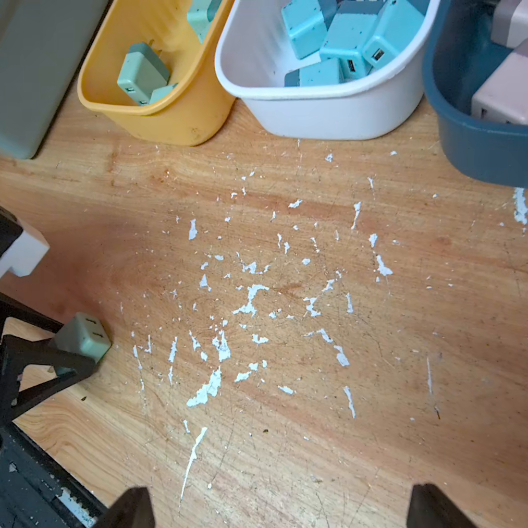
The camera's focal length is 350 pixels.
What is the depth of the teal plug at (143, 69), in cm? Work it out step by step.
Real span ≈ 5.0 cm
Opposite edges: (124, 90), (157, 56)
Span in the image = √((157 − 124)² + (90 − 56)²) = 47 px
Depth = focal length × real span ÷ span in the image = 350 × 5.0 ÷ 47 = 37.2 cm
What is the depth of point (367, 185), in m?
0.267
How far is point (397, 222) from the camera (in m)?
0.250
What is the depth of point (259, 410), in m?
0.253
